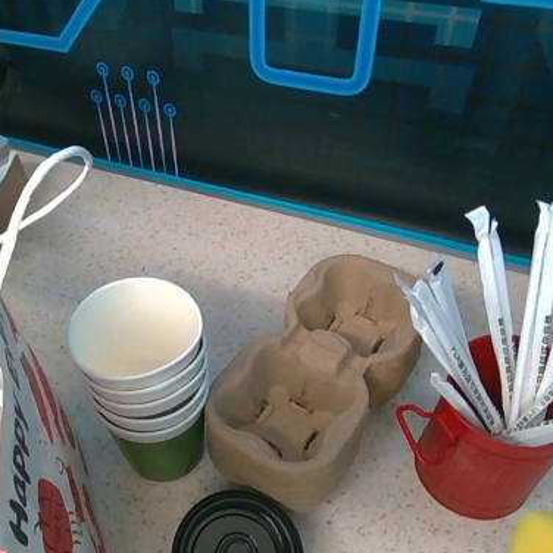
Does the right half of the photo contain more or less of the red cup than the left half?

More

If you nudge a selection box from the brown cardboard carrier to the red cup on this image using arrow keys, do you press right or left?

Right

